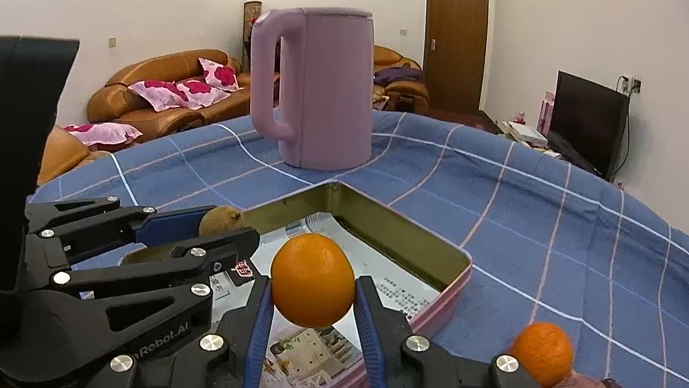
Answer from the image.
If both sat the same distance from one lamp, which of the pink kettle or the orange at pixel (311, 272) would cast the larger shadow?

the pink kettle

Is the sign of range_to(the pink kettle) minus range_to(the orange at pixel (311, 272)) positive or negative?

positive

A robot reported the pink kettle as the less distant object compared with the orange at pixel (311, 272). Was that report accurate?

no

